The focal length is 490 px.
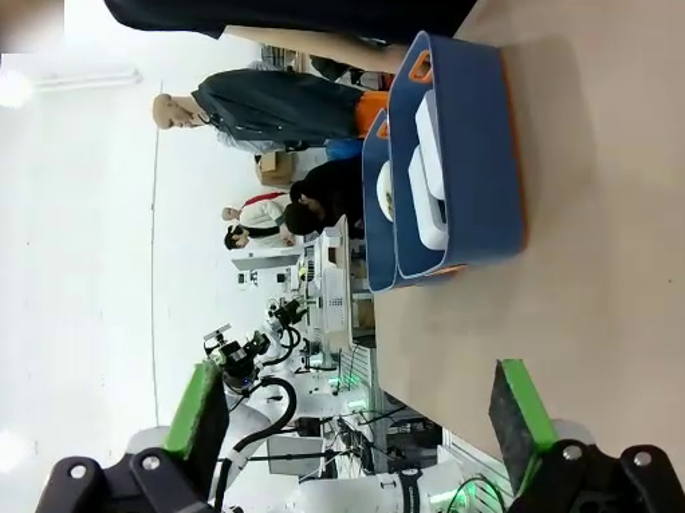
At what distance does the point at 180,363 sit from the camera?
413.7 centimetres

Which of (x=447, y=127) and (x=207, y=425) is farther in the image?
(x=447, y=127)

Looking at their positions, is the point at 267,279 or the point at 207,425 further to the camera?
the point at 267,279

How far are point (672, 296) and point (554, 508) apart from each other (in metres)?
0.282

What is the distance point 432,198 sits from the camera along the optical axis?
560 millimetres

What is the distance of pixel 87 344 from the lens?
389.8 centimetres

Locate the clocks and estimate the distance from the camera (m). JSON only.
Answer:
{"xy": [425, 184], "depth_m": 0.573}

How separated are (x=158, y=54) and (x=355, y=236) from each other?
3035 mm

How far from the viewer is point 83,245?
4.015 metres

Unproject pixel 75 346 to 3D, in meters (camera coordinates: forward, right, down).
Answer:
(3.857, -2.393, 0.823)

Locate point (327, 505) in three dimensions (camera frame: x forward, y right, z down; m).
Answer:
(0.879, -0.029, 0.497)

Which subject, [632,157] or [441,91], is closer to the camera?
[632,157]

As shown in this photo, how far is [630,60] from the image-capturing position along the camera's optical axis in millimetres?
308

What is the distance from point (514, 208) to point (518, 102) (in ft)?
0.392

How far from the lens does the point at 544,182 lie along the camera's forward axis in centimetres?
45.2

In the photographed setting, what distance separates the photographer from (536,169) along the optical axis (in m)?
0.465

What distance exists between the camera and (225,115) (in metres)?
2.023

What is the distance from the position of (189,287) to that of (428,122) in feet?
13.148
